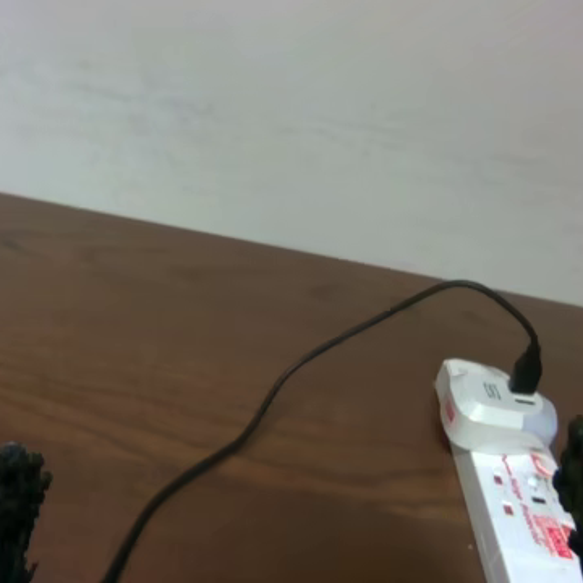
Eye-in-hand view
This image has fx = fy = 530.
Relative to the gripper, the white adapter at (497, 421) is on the right.
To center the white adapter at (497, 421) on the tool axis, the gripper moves 14 cm right and 14 cm down.
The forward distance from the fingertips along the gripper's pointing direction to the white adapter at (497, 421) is 20 cm.
